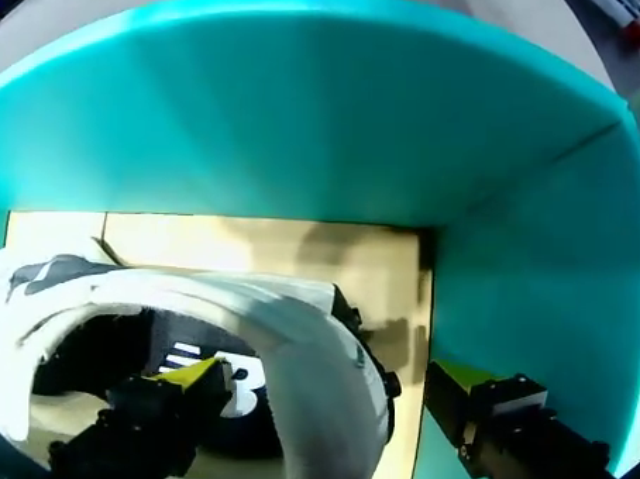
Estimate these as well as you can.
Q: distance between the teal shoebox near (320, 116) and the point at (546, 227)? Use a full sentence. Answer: The direct distance between the teal shoebox near (320, 116) and the point at (546, 227) works out to 77 mm.
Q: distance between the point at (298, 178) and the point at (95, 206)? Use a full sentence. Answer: The direct distance between the point at (298, 178) and the point at (95, 206) works out to 138 mm.
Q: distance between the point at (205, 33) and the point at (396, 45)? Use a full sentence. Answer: The direct distance between the point at (205, 33) and the point at (396, 45) works out to 34 mm.
